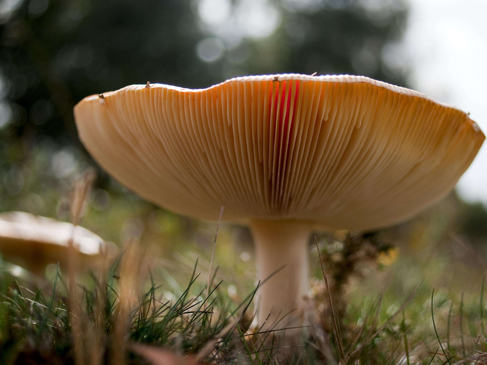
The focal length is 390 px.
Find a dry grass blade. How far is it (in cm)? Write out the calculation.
Pixel: (332, 308)
Opposite edges: (315, 237), (342, 358)
Span in pixels = √((342 − 315)² + (358 − 237)²) = 124 px
True span ≈ 3.7 cm
Distance from the camera = focal length × true span ÷ span in pixels = 390 × 3.7 ÷ 124 = 11.6 cm
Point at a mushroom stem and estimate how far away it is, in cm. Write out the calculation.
Pixel: (287, 267)
Opposite edges: (281, 221), (281, 327)
Span in pixels = 327 − 221 = 106 px
True span ≈ 4.5 cm
Distance from the camera = focal length × true span ÷ span in pixels = 390 × 4.5 ÷ 106 = 16.6 cm
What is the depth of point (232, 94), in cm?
11.1
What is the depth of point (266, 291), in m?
0.16
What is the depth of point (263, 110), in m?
0.12
